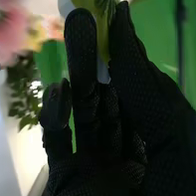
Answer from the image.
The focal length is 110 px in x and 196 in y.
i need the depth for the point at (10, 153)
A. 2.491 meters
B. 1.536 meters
A. 2.491 meters
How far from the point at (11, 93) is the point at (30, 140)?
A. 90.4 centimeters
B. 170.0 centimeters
A. 90.4 centimeters
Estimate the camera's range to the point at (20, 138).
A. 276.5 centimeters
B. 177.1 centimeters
A. 276.5 centimeters
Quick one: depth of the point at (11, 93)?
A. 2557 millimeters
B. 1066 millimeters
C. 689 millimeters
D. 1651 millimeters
A. 2557 millimeters
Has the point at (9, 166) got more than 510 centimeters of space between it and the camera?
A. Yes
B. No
B. No
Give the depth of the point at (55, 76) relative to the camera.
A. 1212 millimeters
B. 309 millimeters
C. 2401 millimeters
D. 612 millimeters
A. 1212 millimeters
